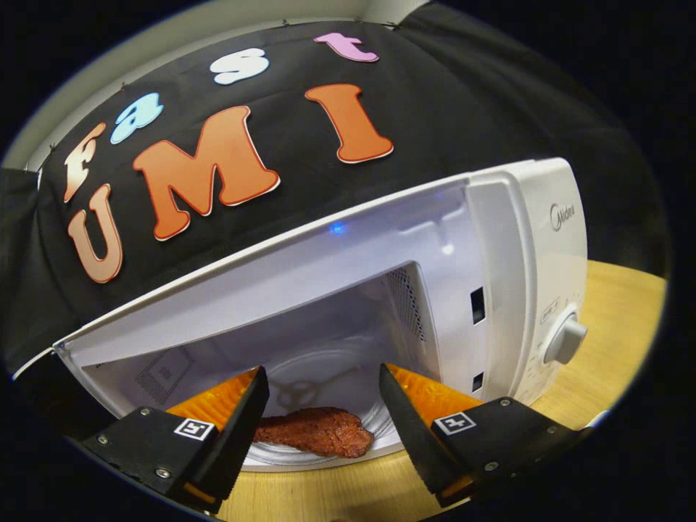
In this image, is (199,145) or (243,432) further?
(199,145)

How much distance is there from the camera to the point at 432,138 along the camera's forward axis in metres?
0.53

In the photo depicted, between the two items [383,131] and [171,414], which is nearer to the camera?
[171,414]

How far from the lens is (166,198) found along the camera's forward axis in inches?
16.13

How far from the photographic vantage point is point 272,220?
47.0 cm

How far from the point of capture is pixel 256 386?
11.2cm

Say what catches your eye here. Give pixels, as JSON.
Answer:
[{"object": "microwave oven", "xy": [505, 291]}, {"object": "glass turntable", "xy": [317, 377]}, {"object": "food", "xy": [313, 433]}]

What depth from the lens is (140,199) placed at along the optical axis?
1.288 feet

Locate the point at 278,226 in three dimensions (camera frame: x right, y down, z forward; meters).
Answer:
(-0.148, -0.084, 0.474)

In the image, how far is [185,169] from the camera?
0.41m

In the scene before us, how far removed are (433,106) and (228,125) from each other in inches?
22.90

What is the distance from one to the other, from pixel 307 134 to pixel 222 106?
0.841 ft

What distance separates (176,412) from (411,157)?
63.7 cm

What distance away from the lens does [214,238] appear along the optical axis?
0.45 m

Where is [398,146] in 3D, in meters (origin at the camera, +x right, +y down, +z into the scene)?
(0.135, -0.322, 0.509)

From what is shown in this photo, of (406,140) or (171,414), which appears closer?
(171,414)

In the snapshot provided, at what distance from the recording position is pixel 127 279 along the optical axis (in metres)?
0.41

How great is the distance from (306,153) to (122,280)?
619mm
